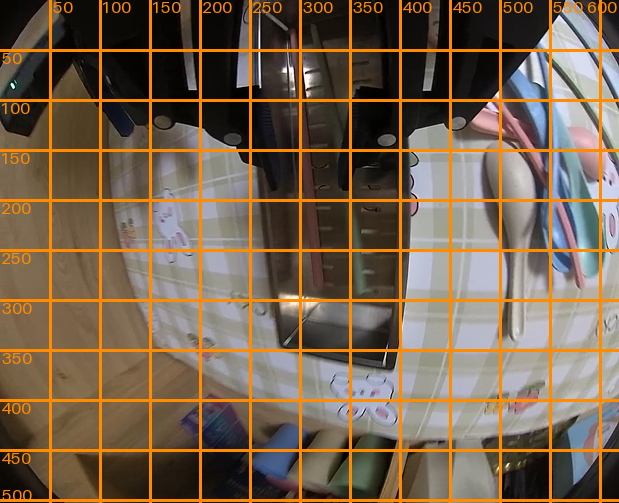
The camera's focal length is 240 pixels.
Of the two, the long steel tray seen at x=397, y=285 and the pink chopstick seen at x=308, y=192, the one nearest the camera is the long steel tray.
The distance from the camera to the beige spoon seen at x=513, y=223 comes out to 11.1 cm.
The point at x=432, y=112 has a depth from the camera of 6.8 cm.
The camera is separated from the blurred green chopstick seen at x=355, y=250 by 17.9 cm.
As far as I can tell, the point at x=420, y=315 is 17.1 cm from the camera.
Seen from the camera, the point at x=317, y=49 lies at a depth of 14.0 cm.
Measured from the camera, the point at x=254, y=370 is 28.4 cm away.
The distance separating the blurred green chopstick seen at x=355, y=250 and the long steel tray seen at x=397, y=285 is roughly 5.4 cm.
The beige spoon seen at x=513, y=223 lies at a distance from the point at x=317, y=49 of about 19.0 cm.
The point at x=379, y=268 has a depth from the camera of 17.4 cm.
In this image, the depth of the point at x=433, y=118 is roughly 7.0 cm.
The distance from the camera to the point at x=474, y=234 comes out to 13.8 cm.
